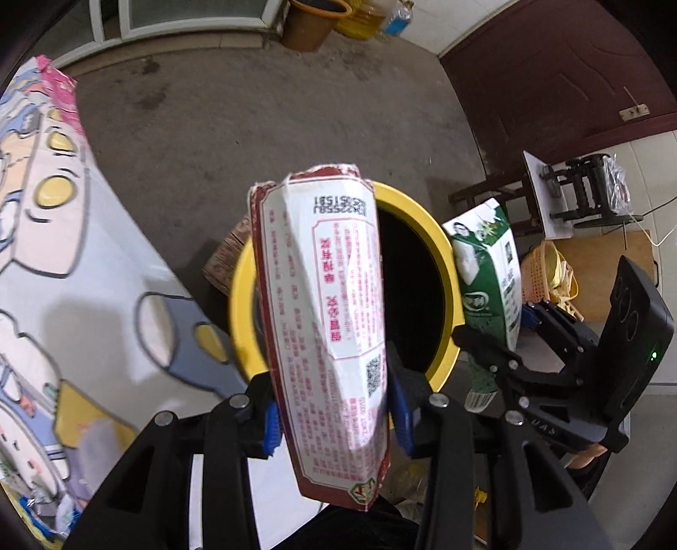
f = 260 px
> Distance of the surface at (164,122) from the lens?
58.2 centimetres
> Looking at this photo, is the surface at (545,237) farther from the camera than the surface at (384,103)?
no
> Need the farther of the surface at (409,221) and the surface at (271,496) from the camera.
the surface at (409,221)
